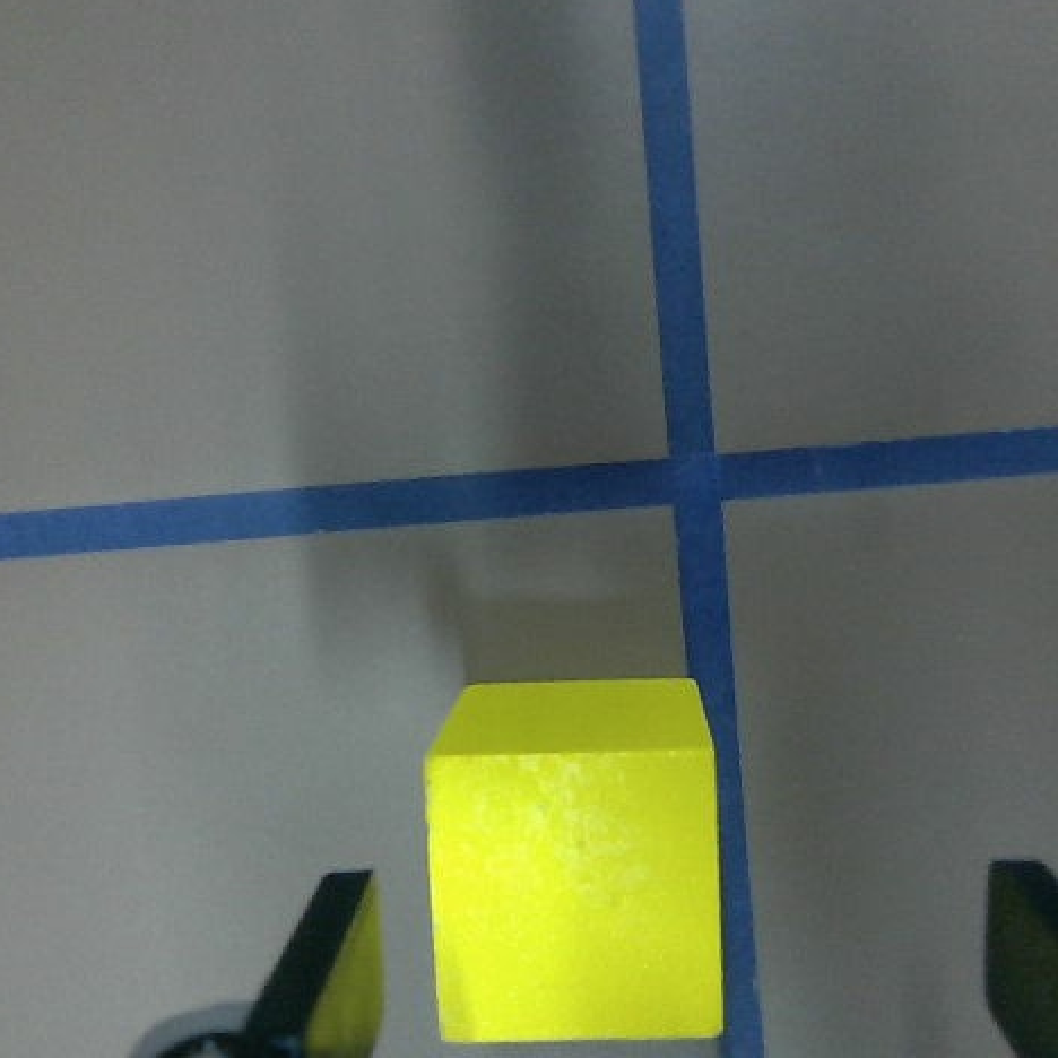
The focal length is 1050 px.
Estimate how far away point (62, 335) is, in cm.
22.1
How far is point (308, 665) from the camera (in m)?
0.226
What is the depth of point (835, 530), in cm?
22.0
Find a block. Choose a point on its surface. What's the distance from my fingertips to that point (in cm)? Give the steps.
Where the fingertips would meet: at (677, 895), depth ~ 16.0 cm
Block: at (568, 787), depth ~ 17.7 cm
Forward = object depth - fingertip depth = 17.7 - 16.0 = 1.7 cm
Right of the fingertips ~ -1.7 cm
Down from the fingertips ~ -1.2 cm
Total distance = sqrt(forward**2 + right**2 + down**2) = sqrt(1.7**2 + (-1.7)**2 + (-1.2)**2) = 2.7 cm
